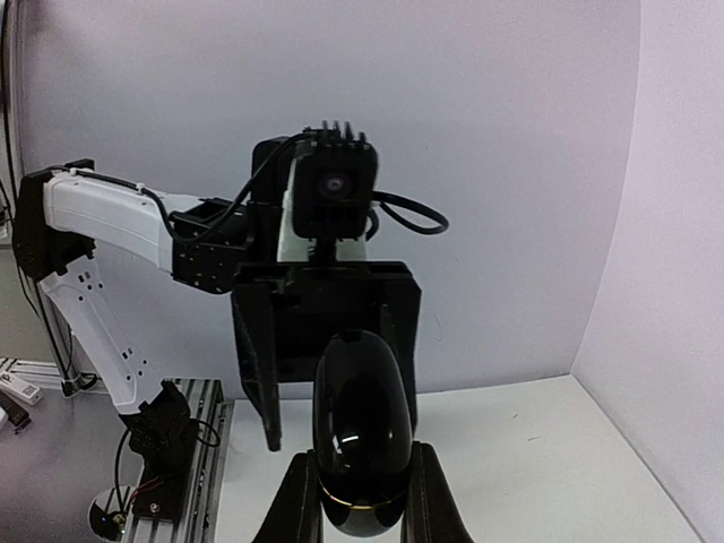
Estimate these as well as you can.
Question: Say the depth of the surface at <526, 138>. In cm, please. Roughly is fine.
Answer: 56 cm

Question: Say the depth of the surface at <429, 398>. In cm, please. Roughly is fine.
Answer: 69 cm

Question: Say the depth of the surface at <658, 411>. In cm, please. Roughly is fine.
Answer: 51 cm

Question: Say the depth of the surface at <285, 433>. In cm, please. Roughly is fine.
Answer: 60 cm

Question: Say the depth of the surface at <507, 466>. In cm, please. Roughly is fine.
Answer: 54 cm

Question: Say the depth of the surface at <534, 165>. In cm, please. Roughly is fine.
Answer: 58 cm

